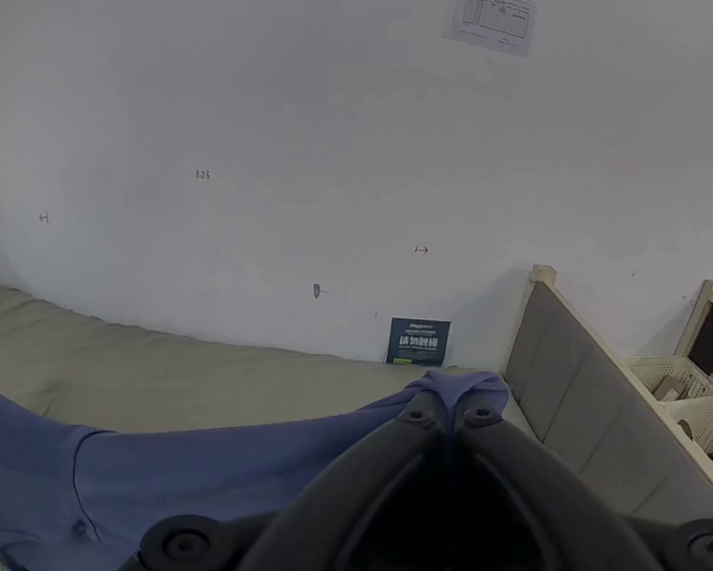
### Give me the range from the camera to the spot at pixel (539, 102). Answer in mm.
814 mm from the camera.

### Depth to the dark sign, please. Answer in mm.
About 1129 mm.

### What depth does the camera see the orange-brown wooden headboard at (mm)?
This image doesn't seem to have an orange-brown wooden headboard in it.

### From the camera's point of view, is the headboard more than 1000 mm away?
no

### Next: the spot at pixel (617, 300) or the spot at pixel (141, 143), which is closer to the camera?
That's the spot at pixel (141, 143).

